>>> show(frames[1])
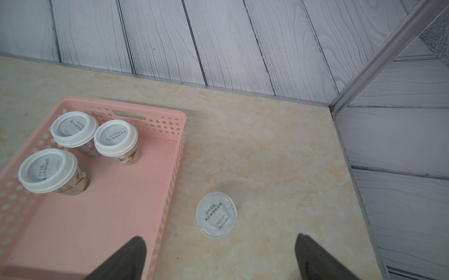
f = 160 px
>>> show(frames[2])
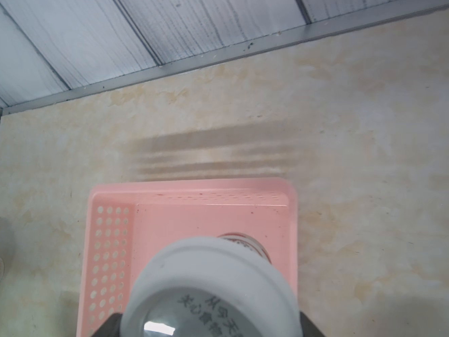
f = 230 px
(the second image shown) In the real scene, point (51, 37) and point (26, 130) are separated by 25.4 cm, point to point.
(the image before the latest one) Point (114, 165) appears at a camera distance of 34.0 cm.
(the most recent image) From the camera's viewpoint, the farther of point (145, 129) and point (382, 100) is point (145, 129).
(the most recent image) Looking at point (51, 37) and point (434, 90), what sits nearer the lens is point (434, 90).
